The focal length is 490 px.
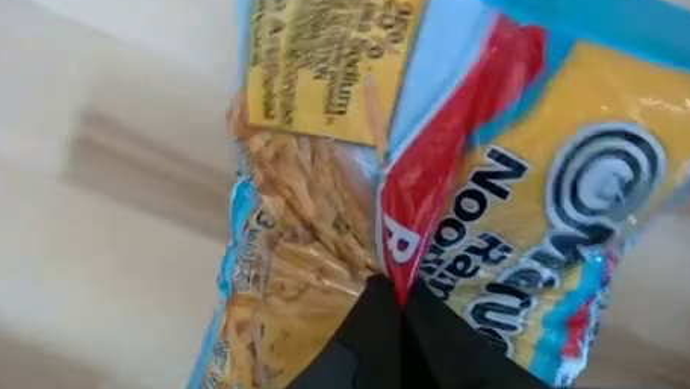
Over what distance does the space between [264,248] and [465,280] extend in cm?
4.5

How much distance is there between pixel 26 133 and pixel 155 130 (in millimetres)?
39

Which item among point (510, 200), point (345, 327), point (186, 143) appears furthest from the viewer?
point (186, 143)

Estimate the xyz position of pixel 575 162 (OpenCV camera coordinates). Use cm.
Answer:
(4.6, -0.6, 9.8)

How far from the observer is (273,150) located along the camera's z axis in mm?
105

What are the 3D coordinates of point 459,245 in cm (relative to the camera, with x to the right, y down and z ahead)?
(2.4, 1.1, 10.5)

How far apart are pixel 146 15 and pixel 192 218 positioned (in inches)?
2.32

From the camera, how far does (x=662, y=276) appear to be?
0.490 feet

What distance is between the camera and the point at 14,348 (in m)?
0.155

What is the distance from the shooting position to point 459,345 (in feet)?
0.236

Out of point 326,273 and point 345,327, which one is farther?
point 326,273

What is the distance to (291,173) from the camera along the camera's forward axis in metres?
0.105

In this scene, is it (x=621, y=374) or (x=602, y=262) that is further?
(x=621, y=374)

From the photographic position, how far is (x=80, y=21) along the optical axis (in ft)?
0.457

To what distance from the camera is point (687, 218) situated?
146 mm

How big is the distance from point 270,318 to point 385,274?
30 mm

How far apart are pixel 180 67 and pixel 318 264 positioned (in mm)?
74

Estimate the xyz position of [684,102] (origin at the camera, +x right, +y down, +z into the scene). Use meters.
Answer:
(0.066, -0.018, 0.097)

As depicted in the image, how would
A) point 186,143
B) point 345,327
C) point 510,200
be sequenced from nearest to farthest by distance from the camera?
point 345,327 → point 510,200 → point 186,143

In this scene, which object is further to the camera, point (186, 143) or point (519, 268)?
point (186, 143)

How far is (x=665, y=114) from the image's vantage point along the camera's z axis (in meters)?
0.097

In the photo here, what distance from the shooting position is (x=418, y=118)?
98 millimetres

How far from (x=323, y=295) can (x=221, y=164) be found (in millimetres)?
58
